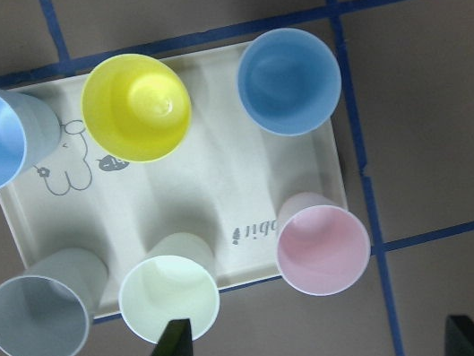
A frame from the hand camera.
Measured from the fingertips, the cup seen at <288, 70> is twenty-five centimetres away.
